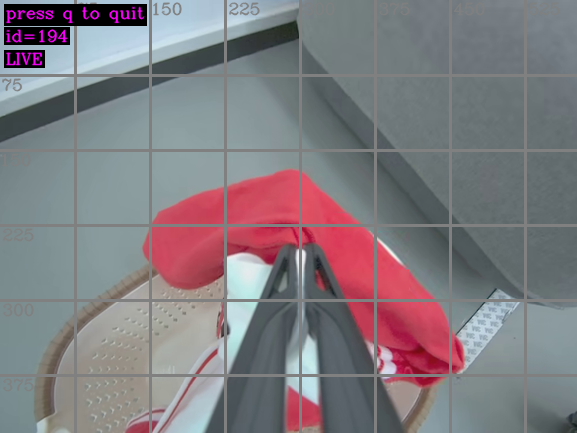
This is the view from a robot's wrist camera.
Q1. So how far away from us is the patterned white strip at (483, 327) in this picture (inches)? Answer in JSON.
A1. {"answer_in": 17.3}

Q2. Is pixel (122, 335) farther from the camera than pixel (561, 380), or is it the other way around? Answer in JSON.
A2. {"answer": "pixel (561, 380)"}

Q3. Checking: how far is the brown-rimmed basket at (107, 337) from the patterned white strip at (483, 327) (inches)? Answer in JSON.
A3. {"answer_in": 20.0}

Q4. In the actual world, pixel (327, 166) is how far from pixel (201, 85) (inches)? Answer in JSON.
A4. {"answer_in": 10.9}

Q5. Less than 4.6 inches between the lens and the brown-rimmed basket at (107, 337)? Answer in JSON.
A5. {"answer": false}

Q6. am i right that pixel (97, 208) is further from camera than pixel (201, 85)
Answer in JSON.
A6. {"answer": false}

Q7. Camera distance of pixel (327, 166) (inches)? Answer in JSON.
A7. {"answer_in": 20.3}

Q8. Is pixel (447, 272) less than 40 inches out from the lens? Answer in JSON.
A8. {"answer": true}

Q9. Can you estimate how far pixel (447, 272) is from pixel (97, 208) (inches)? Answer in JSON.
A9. {"answer_in": 21.6}

